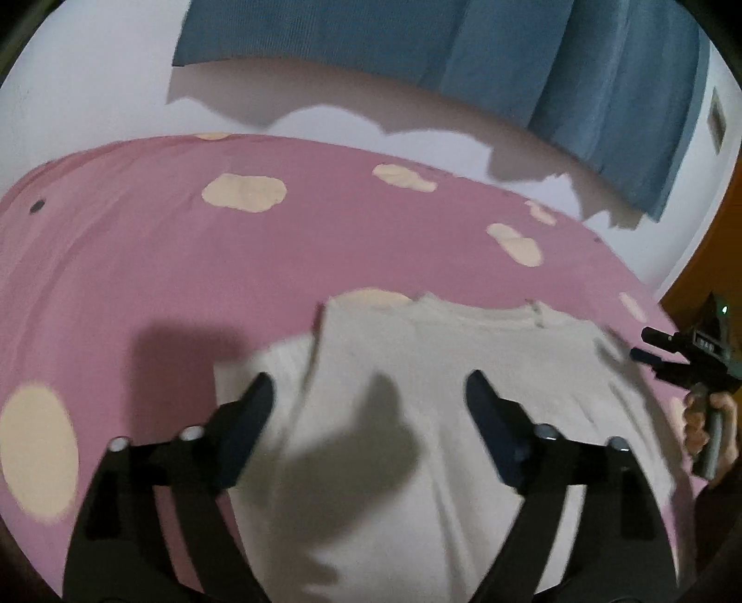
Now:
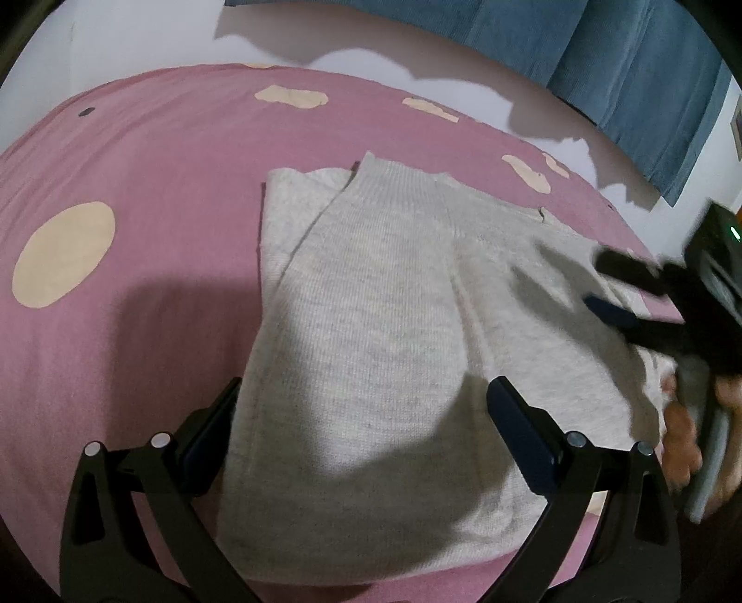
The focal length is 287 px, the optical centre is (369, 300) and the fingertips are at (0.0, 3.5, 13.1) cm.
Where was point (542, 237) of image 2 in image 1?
[541, 354]
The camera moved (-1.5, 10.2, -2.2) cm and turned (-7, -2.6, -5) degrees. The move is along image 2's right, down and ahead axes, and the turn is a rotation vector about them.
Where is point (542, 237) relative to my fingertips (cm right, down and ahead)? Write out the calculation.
Match in image 1: (541, 354)
Lens distortion: too large to triangulate
Depth by eye ≈ 24.2 cm
Right of the camera ≈ 17.2 cm
Down from the camera ≈ -6.2 cm
Offset = (right, down, depth) - fingertips = (17.2, -6.2, 24.2) - (0.0, 3.5, 13.1) = (17.2, -9.7, 11.1) cm
Between the fingers? no
